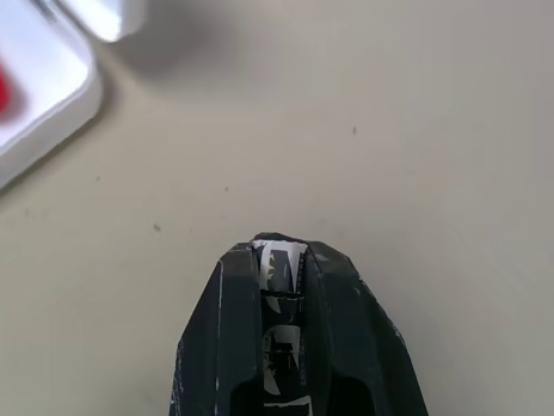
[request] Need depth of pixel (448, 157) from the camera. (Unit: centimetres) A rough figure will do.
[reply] 18 centimetres
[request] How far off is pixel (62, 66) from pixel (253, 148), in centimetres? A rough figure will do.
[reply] 7 centimetres
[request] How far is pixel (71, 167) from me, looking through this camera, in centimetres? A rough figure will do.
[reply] 15 centimetres
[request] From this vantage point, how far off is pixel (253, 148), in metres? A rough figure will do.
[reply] 0.17 metres
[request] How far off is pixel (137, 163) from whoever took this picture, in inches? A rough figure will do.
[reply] 6 inches
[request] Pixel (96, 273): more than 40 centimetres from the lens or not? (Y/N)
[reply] N
